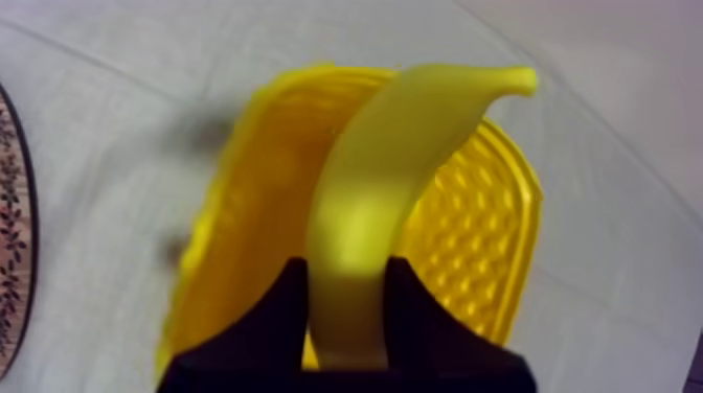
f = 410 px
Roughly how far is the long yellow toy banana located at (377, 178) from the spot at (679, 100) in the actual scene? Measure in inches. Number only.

15.8

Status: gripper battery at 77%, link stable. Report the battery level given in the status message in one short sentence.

The gripper battery is at 77%.

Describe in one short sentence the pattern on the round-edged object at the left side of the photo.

It has a dark leafy pattern on a pale, pinkish background.

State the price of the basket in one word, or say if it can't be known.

Unknown

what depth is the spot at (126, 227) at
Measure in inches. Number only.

9.6

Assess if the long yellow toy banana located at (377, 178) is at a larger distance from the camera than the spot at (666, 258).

nope

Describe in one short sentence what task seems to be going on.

A gripper seems to be picking up a banana from a yellow basket or placing it there.

